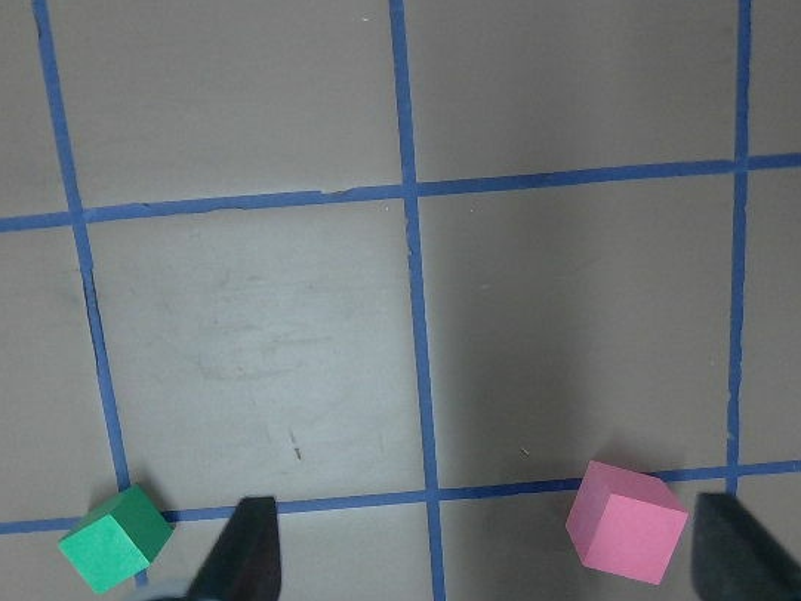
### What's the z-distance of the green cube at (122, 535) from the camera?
49.4cm

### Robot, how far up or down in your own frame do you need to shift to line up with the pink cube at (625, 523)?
down: 15.6cm

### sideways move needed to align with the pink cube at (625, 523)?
right: 11.6cm

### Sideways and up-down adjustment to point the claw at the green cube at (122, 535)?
left: 24.2cm, then down: 16.8cm

